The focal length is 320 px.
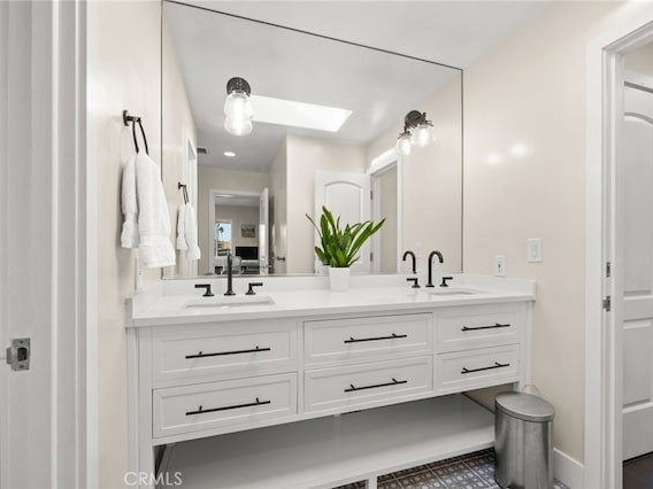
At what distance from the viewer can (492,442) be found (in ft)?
5.04

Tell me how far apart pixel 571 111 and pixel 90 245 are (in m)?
1.97

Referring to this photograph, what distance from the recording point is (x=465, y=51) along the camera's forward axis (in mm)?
1996

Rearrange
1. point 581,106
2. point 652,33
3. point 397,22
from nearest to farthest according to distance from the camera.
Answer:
point 652,33 → point 581,106 → point 397,22

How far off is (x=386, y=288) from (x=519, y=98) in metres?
1.35

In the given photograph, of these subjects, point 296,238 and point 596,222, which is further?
point 296,238

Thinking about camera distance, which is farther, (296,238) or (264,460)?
(296,238)

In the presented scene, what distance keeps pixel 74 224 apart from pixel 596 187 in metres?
1.87

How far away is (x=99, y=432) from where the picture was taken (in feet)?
2.76

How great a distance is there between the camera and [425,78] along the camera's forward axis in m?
2.18

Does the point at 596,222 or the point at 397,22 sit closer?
the point at 596,222

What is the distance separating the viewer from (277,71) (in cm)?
189

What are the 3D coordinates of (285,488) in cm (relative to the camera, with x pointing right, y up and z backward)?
(-16, -97, -126)

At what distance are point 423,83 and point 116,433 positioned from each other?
247cm

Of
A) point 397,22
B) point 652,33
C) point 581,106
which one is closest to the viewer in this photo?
point 652,33

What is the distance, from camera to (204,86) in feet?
6.04

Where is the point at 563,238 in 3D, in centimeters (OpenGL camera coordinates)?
(116, 3, -149)

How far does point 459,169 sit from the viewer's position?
7.25 feet

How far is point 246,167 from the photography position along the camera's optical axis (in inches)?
74.3

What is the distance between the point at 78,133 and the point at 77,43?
20 centimetres

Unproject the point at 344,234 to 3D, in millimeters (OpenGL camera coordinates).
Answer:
(115, 61, -1953)

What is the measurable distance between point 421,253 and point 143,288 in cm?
165

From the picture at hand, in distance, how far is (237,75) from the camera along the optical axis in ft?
6.00
